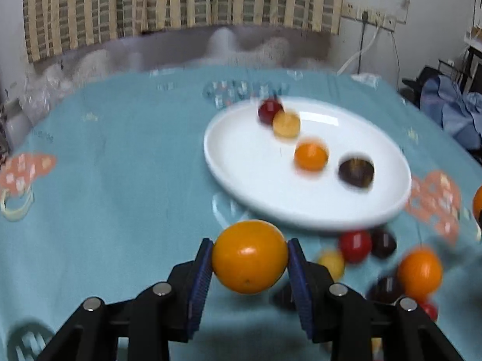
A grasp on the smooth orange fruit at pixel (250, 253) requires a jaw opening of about 34 mm.
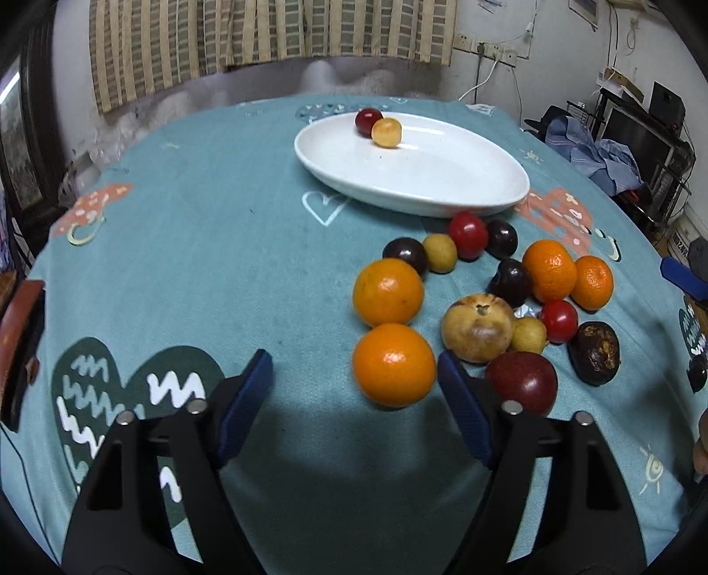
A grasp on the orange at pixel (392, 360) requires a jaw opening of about 35 mm.
